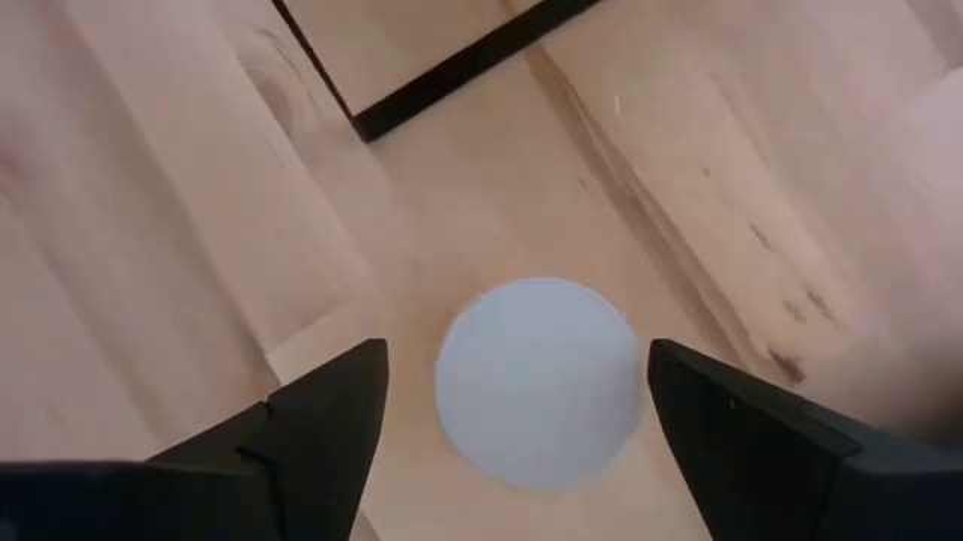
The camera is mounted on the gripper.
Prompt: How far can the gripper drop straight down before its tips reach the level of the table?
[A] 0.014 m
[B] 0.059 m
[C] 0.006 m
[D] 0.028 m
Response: B

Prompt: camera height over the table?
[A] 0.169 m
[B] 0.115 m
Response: A

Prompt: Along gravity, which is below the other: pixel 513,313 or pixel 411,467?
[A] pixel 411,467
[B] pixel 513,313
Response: A

